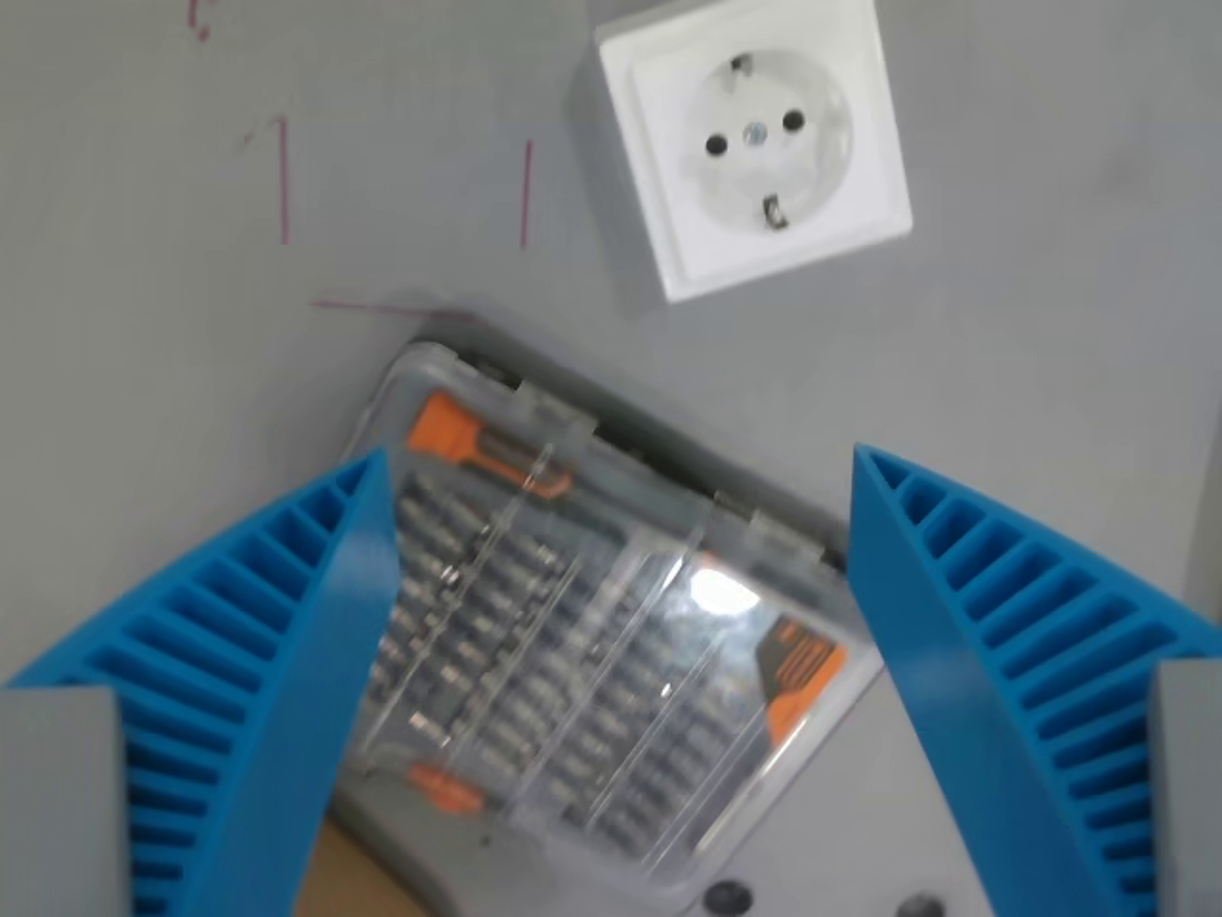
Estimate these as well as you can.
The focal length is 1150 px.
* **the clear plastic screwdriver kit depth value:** 14 inches
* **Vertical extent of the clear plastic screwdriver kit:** 1 inch
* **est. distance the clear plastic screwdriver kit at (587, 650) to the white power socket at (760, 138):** 6 inches
